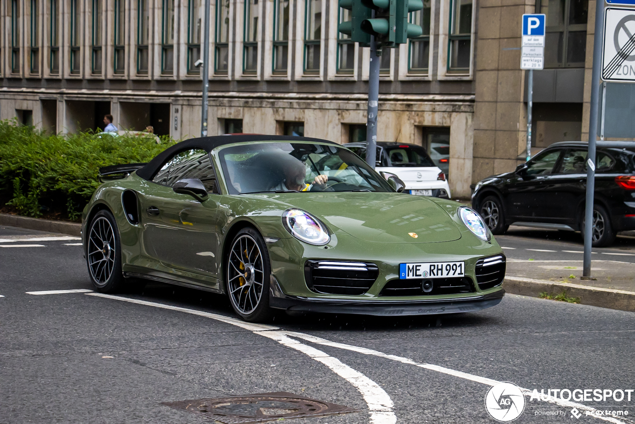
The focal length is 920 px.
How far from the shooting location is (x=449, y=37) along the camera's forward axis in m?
26.3

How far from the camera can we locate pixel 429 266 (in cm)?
631

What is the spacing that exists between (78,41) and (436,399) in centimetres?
4022

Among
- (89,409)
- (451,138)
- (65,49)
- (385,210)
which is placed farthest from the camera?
(65,49)

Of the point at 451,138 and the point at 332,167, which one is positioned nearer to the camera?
the point at 332,167

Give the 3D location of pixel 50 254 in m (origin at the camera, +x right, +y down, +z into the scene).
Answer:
(-3.30, 0.53, 11.33)

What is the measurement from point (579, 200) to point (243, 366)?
10.0 m

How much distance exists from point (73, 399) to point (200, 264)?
8.99ft

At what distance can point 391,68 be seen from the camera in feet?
90.8

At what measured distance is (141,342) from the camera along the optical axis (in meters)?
5.96

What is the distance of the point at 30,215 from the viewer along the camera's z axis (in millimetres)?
15547

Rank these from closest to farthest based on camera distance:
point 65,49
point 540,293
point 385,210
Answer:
1. point 385,210
2. point 540,293
3. point 65,49

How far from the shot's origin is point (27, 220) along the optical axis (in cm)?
1507

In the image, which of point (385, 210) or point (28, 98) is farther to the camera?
point (28, 98)

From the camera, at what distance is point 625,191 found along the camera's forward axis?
44.1ft

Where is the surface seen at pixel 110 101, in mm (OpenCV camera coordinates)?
(-8965, -4778, 39719)

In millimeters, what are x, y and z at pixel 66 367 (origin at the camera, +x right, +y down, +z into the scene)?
(-1438, 885, 5242)

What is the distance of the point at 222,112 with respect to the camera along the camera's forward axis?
3362 cm

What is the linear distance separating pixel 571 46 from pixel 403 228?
60.6 ft

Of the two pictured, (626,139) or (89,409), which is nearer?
(89,409)

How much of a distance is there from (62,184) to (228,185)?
823 centimetres

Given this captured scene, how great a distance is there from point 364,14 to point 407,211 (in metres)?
4.18

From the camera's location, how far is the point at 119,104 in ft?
128
